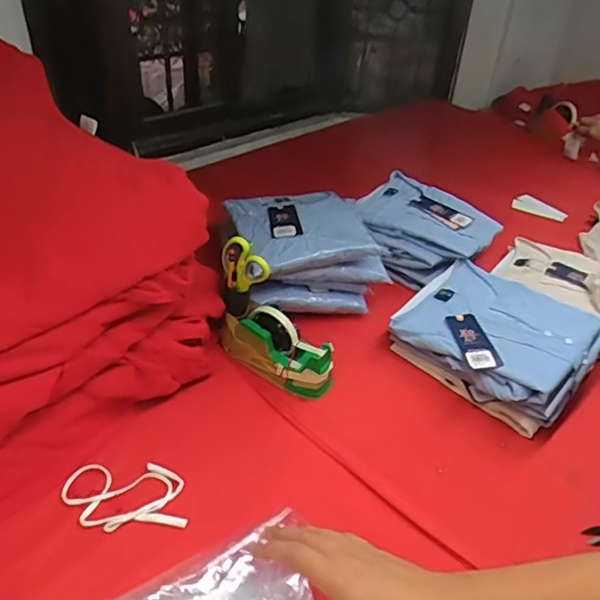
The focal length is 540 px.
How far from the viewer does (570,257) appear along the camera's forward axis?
40.24 inches

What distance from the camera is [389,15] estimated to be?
2159mm

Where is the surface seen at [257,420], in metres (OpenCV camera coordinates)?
(-0.058, 0.164, 0.733)

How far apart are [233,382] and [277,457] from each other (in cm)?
14.2

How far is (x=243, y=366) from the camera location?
31.93 inches

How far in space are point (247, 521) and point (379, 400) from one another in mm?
265

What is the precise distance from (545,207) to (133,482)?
1.146 m

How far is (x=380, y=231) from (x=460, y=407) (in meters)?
0.371

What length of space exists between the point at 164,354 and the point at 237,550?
26.4cm

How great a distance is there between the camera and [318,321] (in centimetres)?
87.8

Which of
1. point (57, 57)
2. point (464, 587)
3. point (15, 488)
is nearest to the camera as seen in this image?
point (464, 587)

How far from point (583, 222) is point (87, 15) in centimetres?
126.0

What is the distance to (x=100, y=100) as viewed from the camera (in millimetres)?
1405

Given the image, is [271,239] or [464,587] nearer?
[464,587]

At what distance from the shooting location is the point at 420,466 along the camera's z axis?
70.4 centimetres

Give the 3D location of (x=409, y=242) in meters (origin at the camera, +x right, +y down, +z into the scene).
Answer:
(0.200, -0.105, 0.992)

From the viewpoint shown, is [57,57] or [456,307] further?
[57,57]

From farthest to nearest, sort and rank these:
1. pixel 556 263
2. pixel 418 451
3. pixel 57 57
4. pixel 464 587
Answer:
pixel 57 57, pixel 556 263, pixel 418 451, pixel 464 587

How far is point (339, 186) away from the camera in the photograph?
1704 mm

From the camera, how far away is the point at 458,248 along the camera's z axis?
3.183ft

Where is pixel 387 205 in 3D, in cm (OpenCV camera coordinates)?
(17.1, -18.5, 105.7)

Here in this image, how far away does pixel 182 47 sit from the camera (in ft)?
5.383
